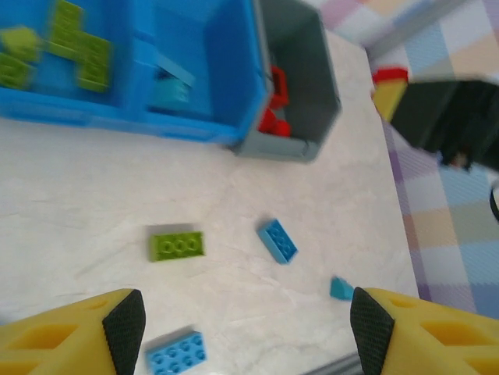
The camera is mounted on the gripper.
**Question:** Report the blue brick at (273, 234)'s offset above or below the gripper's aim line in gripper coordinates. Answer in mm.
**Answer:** Move 188 mm down.

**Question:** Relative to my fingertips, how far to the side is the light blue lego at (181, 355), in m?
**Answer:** Probably 0.071 m left.

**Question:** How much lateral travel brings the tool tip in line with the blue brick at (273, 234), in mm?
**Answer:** Estimate: 42 mm right.

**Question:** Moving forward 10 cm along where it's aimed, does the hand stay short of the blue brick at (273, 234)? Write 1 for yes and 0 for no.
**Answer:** 1

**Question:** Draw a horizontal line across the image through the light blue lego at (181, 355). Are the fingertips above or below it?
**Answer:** In the image, the fingertips are above the light blue lego at (181, 355).

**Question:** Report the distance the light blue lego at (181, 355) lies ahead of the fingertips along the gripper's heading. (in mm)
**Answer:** Still 155 mm.

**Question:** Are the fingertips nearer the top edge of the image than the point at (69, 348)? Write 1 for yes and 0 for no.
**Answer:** 1.

